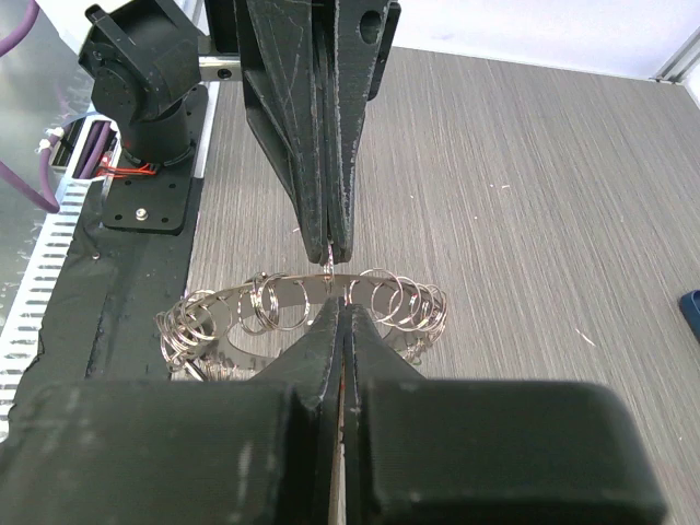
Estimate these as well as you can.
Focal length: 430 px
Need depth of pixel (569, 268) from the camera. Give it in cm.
44.7 cm
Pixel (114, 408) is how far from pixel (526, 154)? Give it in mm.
563 mm
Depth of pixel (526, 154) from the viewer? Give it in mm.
525 mm
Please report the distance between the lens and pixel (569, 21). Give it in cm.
64.7 cm
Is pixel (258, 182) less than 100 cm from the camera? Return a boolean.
true
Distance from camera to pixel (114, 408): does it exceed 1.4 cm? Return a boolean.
true
